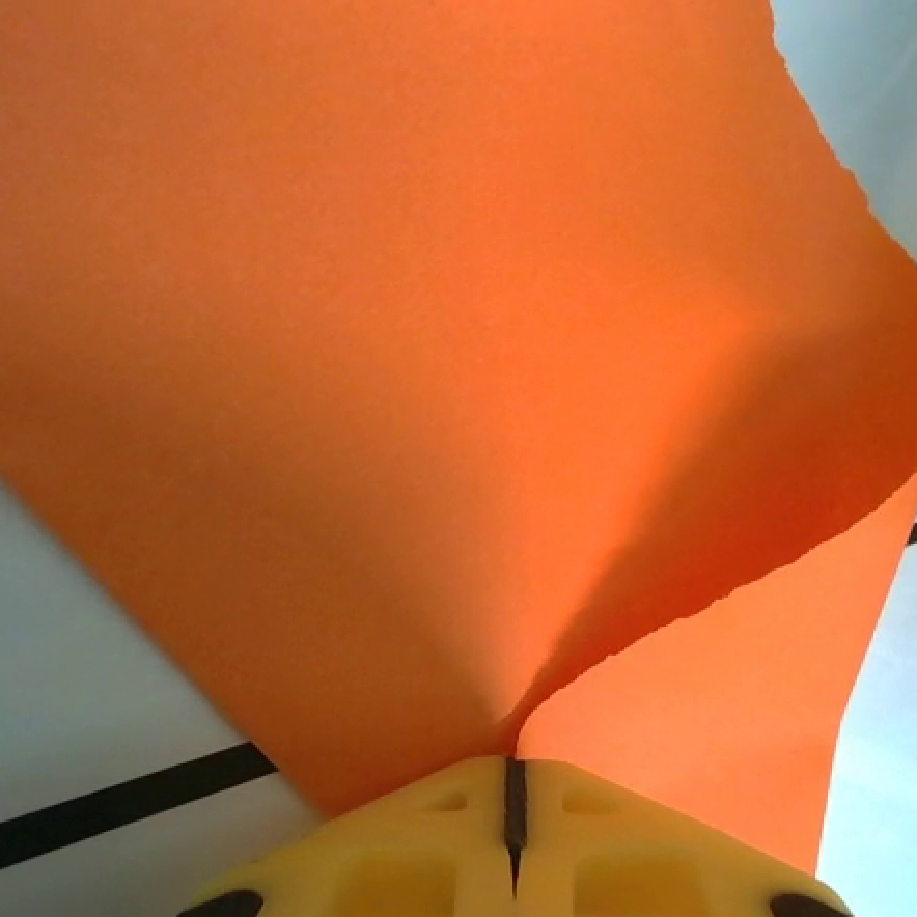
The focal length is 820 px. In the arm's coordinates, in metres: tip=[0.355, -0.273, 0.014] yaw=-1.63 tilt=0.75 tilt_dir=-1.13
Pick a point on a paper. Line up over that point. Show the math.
Paper: pixel (405, 353)
Spot straight below the gripper: (491, 786)
Offset right in the image: about -0.012 m
Offset up in the image: about 0.049 m
Image right, in the arm's axes = (cos(yaw), sin(yaw)) = (cos(-1.63), sin(-1.63)) = (-0.059, -0.998)
Image up, in the arm's axes = (-sin(yaw), cos(yaw)) = (0.998, -0.059)
Move = offset right * image right + offset up * image up = -0.012 * (-0.059, -0.998) + 0.049 * (0.998, -0.059) = (0.050, 0.009) m
Target = tip + move = (0.355, -0.273) + (0.050, 0.009) = (0.405, -0.264) m
Length of the move = sqrt(0.050^2 + 0.009^2) = 0.051 m
Already lined up (within 0.02 m)? 0.051 >= 0.02, so no
